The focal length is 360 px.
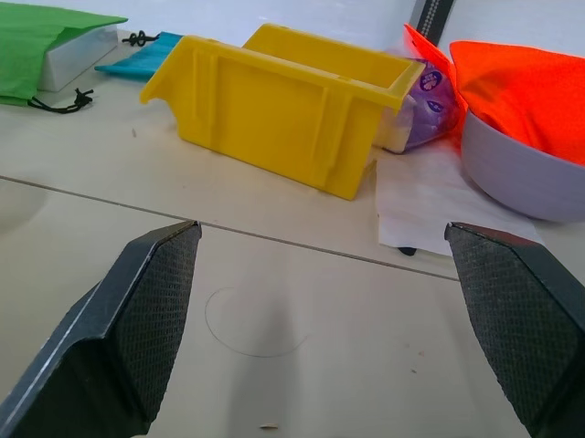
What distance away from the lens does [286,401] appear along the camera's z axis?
147mm

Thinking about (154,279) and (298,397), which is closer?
(154,279)

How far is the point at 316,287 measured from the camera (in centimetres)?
20.4

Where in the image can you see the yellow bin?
[284,105]

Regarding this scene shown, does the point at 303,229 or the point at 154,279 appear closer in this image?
the point at 154,279

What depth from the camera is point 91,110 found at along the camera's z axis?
1.144 ft

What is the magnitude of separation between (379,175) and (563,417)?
284mm

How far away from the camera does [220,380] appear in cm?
15.0

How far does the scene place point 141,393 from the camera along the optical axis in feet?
0.209

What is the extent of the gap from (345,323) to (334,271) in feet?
0.130

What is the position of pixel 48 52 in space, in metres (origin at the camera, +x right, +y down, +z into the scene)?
(-0.226, -0.157, 0.337)

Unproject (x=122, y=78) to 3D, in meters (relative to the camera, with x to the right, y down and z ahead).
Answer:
(-0.193, -0.164, 0.418)

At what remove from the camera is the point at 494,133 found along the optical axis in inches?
11.14

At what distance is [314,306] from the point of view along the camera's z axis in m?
0.193

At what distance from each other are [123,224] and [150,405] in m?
0.178

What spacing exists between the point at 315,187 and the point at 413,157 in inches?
5.40

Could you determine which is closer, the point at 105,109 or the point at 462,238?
the point at 462,238

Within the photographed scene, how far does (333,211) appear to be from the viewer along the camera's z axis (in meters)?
0.278
